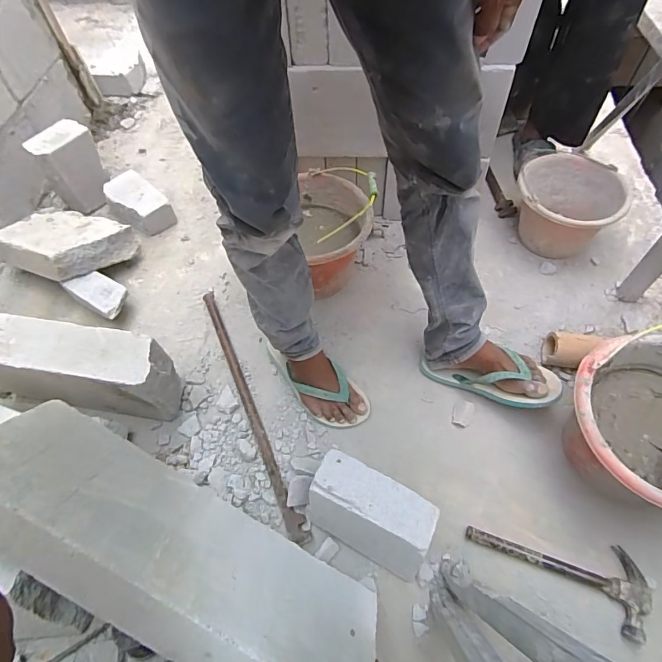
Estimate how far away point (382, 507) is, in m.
0.665
